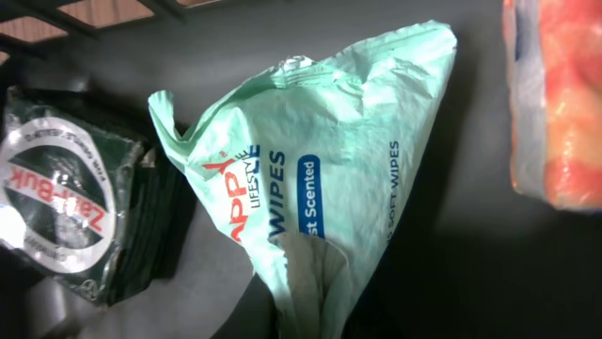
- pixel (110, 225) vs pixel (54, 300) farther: Pixel (54, 300)
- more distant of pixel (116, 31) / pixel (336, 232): Pixel (116, 31)
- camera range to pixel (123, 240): 10.2 centimeters
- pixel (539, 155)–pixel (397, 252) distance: 4.9 centimeters
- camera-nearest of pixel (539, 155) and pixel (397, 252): Pixel (539, 155)
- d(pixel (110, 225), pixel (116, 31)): 6.7 centimeters
